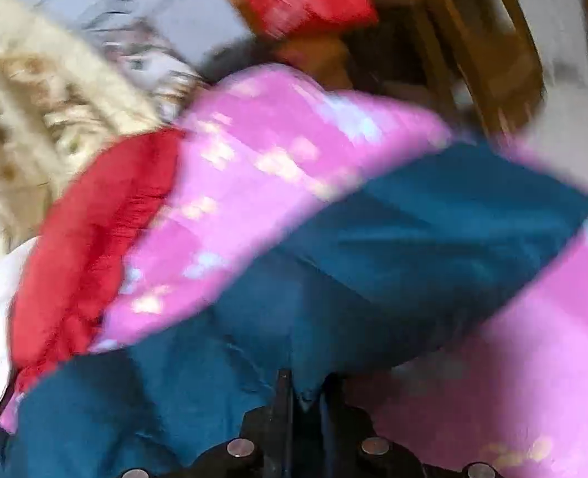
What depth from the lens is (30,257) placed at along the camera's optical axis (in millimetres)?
355

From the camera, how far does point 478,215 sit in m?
0.159

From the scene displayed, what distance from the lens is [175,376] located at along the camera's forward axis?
16.4 cm

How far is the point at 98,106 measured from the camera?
0.508 meters

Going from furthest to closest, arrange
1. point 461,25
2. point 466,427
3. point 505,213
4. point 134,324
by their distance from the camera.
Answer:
point 461,25
point 134,324
point 505,213
point 466,427

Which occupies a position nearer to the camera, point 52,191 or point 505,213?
point 505,213

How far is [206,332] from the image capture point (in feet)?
0.593

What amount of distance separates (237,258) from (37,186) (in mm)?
649

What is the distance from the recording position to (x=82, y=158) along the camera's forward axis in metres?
0.547

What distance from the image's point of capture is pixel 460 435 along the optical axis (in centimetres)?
12.8

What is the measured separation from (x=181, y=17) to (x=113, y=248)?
72.3cm

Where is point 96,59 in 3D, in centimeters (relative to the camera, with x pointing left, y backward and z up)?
(35.8, -49.2, 34.8)

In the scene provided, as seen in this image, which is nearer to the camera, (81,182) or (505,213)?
(505,213)

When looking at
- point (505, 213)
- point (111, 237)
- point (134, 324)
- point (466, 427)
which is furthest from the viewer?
point (111, 237)

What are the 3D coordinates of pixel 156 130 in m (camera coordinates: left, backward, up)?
(0.191, -0.439, 0.158)

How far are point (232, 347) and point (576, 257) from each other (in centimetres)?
20.4

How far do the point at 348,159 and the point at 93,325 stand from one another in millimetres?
301

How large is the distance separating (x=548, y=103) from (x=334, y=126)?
114.5cm

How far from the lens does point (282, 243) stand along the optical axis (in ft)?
0.636

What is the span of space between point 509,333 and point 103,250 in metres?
0.397

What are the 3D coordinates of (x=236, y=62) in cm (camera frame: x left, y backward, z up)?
(12.8, -69.5, 40.4)

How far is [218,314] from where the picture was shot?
0.187m

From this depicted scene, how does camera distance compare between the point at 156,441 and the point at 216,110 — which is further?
the point at 216,110
